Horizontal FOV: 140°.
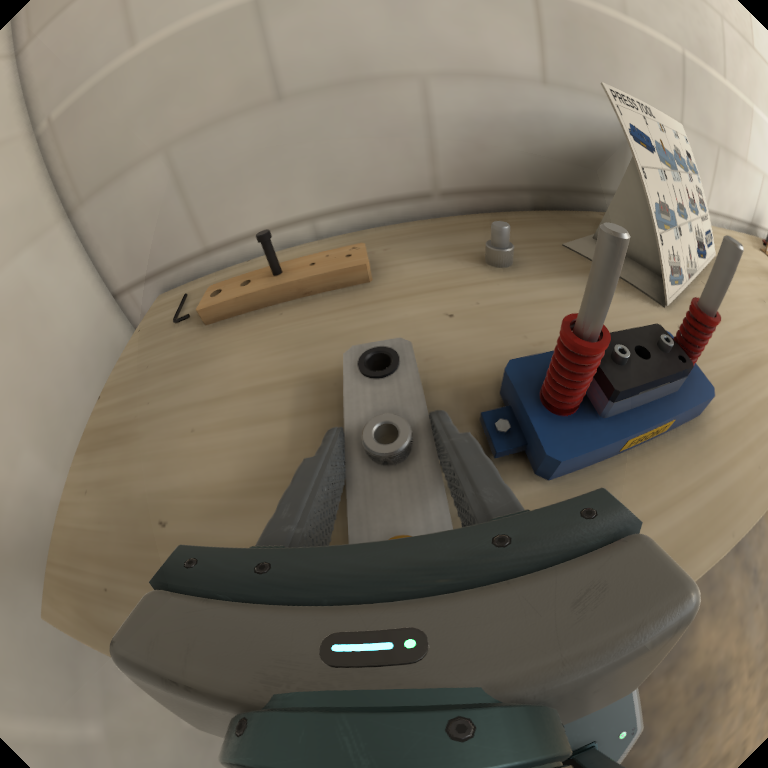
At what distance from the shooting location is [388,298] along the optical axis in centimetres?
36.0

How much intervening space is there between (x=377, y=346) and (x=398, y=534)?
0.15 meters

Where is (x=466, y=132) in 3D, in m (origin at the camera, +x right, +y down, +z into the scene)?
(0.142, -0.432, 0.407)

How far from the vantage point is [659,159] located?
24.0 cm

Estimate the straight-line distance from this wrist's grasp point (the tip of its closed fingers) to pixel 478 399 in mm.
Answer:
88

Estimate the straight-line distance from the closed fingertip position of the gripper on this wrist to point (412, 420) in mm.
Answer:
19

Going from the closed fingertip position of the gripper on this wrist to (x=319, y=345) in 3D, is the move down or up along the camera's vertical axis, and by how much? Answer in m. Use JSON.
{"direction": "up", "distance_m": 0.075}

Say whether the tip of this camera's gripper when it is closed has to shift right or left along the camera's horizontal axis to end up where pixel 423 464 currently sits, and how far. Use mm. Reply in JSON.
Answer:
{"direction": "right", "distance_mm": 20}

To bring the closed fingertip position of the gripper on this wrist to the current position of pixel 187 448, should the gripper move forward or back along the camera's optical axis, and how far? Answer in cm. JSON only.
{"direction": "forward", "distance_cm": 5.2}

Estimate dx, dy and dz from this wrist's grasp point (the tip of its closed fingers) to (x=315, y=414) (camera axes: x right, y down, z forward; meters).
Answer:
(-0.062, -0.008, 0.058)

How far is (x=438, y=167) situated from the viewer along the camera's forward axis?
45.6 centimetres

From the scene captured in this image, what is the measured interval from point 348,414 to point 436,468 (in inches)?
2.79

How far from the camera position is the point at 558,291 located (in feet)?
1.08

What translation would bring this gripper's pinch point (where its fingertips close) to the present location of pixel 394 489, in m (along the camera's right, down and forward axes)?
(0.003, 0.025, -0.034)

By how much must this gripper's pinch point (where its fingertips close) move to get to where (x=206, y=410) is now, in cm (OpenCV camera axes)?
(-18.5, -0.7, 8.1)

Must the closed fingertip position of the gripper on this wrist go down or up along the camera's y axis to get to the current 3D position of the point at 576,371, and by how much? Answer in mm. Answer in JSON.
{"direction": "up", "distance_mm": 42}

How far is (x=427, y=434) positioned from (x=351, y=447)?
0.05 m

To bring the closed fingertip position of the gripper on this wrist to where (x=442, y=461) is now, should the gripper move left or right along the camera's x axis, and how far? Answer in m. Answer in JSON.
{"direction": "right", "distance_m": 0.028}

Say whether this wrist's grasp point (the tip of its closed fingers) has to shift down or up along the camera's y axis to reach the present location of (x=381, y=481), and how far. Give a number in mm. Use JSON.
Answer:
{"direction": "down", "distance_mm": 22}

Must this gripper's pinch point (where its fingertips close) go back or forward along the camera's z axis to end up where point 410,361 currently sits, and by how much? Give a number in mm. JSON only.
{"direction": "forward", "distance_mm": 31}
